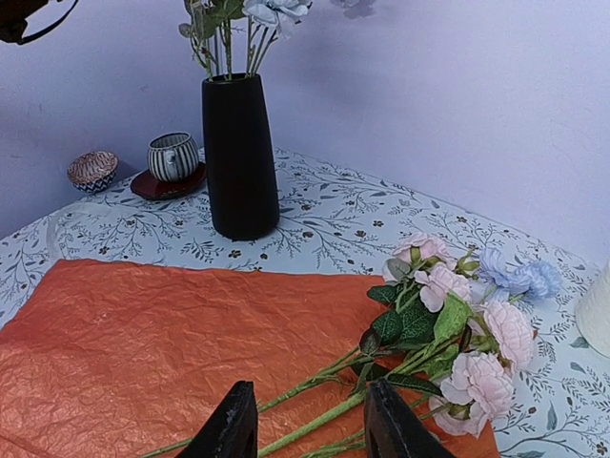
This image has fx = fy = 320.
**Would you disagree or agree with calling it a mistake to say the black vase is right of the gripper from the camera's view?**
Agree.

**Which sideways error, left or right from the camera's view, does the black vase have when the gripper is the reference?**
Left.

